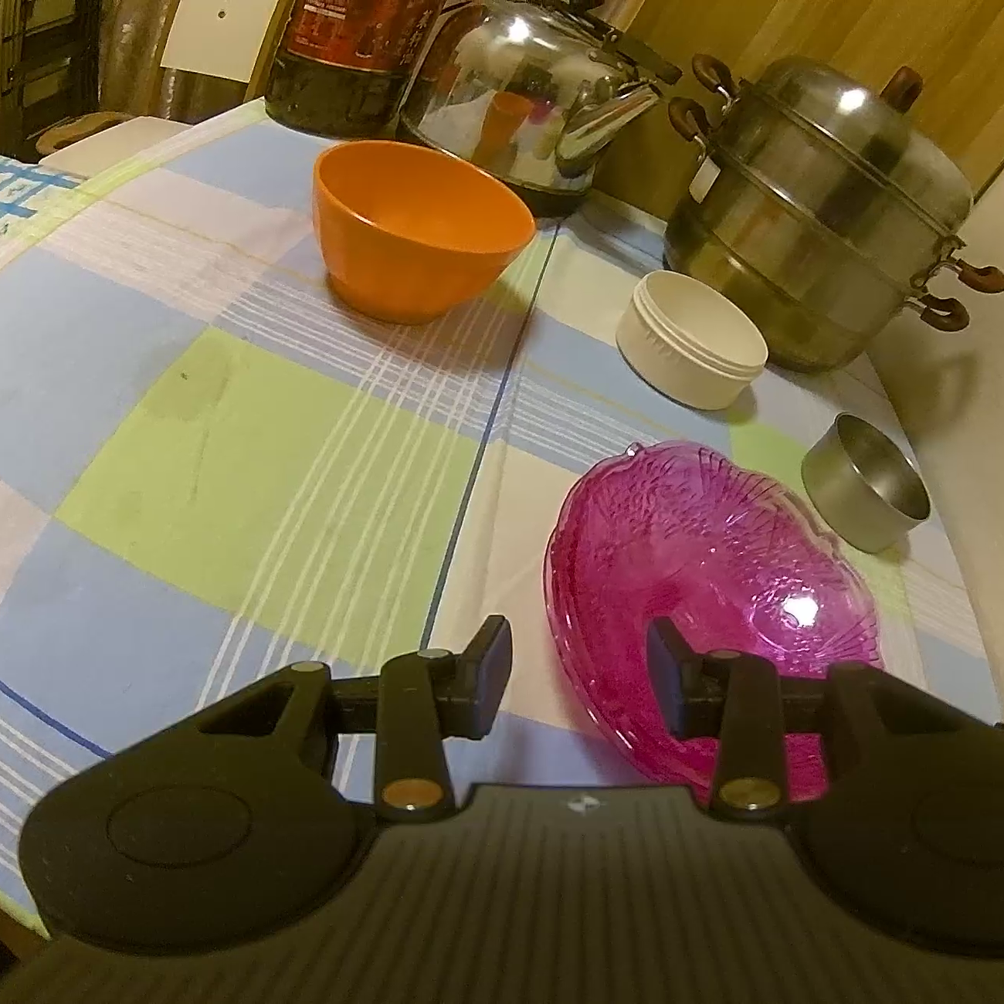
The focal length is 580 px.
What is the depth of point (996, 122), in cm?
49.1
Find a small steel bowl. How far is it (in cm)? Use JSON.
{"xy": [868, 487], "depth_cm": 37.9}
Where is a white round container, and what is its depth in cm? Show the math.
Location: (690, 339)
Edge pixels: (627, 302), (751, 384)
Apparent size = sqrt((751 - 627)**2 + (384 - 302)**2) = 149 px
Real size ~ 10.8 cm
Depth = focal length * real size / apparent size = 580 * 10.8 / 149 = 42.0 cm
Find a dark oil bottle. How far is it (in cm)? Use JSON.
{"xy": [351, 62], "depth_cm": 40.4}
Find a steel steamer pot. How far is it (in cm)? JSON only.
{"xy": [820, 208], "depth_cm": 42.4}
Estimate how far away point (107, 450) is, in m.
0.196
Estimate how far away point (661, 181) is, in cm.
64.1
